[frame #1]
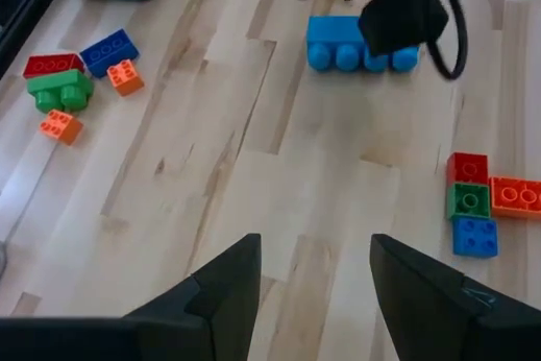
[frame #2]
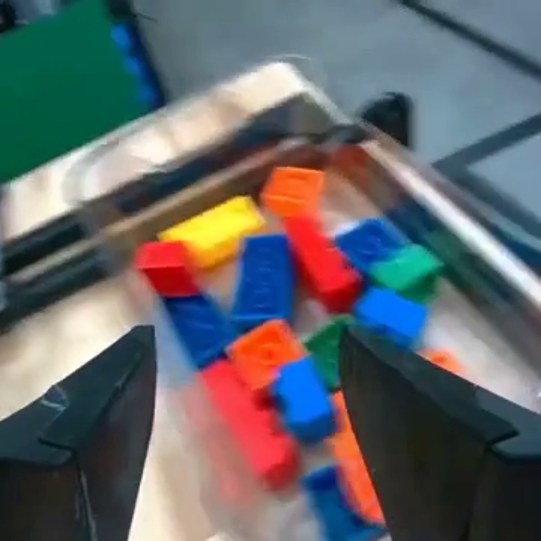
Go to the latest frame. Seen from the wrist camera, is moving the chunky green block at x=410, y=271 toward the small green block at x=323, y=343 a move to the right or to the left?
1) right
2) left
2) left
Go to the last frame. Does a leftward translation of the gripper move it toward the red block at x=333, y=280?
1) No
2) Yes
1) No
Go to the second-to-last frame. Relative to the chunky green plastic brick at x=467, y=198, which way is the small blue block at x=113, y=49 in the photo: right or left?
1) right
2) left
2) left
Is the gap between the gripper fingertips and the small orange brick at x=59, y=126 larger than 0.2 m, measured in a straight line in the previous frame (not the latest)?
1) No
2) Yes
2) Yes
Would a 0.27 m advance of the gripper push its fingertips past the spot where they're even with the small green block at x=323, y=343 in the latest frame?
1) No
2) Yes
2) Yes
